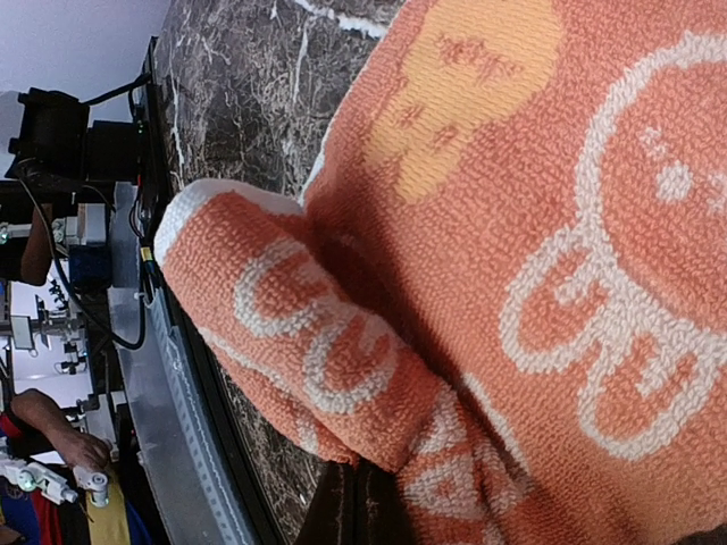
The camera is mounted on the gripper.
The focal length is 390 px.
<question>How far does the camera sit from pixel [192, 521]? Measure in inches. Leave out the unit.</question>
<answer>13.2</answer>
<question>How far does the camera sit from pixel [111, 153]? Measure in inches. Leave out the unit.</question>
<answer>12.3</answer>
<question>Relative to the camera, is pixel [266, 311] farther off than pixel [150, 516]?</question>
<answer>No.</answer>
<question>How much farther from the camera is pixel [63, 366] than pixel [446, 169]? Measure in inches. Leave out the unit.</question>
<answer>104.2</answer>
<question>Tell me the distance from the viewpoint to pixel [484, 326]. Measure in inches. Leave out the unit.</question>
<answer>2.7</answer>
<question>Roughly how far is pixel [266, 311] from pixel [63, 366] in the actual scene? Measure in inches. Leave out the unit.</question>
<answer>148.3</answer>
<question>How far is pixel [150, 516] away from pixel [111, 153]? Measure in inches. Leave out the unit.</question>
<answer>31.5</answer>
